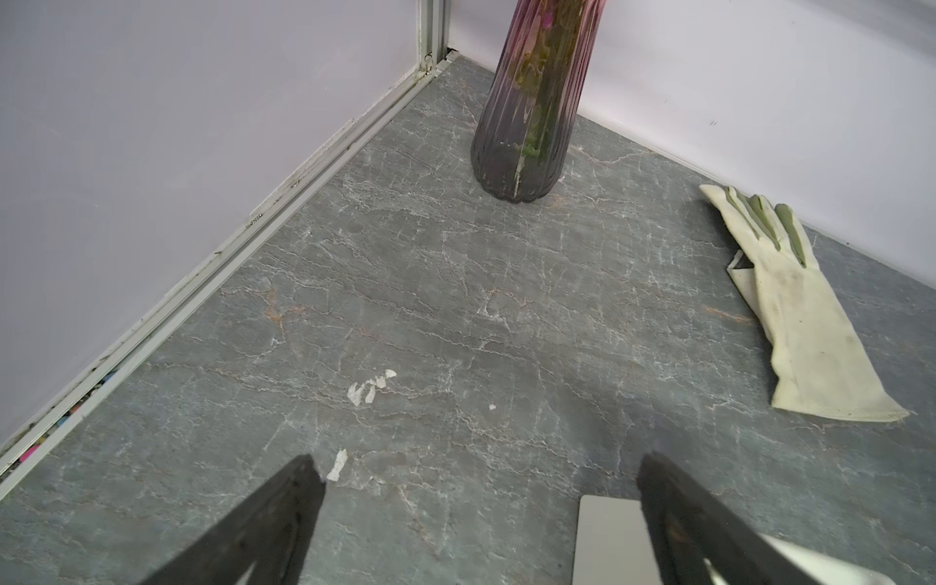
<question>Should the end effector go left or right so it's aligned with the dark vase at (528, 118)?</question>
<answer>Right.</answer>
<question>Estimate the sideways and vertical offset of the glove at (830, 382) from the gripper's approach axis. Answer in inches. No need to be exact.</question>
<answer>13 inches right; 5 inches down.</answer>
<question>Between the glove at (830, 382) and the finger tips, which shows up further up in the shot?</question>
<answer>The glove at (830, 382).</answer>
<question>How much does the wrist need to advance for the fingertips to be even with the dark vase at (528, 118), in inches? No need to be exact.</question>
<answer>11 inches.</answer>
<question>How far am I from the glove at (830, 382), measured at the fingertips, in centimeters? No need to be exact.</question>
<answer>41 centimeters.</answer>
